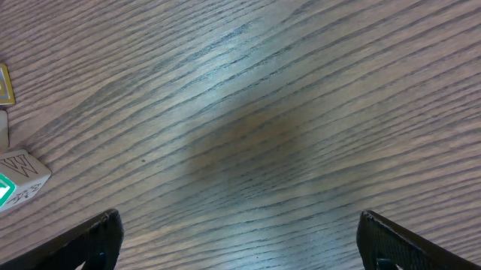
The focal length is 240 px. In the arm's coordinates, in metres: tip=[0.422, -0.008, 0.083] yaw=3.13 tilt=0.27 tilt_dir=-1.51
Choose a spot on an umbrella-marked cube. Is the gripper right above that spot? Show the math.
Umbrella-marked cube: pixel (25, 175)
Going straight down, the gripper lands at: (241, 160)
Error right in the image ≈ -0.158 m
Error up in the image ≈ -0.010 m
Image right, in the arm's axes = (cos(yaw), sin(yaw)) = (cos(3.13), sin(3.13)) = (-1.000, 0.012)
Image up, in the arm's axes = (-sin(yaw), cos(yaw)) = (-0.012, -1.000)
Move = error right * image right + error up * image up = -0.158 * (-1.000, 0.012) + (-0.010) * (-0.012, -1.000) = (0.158, 0.008) m
New position = tip + move = (0.422, -0.008) + (0.158, 0.008) = (0.580, 0.000) m
Length of the move = sqrt(0.158^2 + 0.008^2) = 0.158 m
Lined up (within 0.02 m)? 0.158 >= 0.02, so no
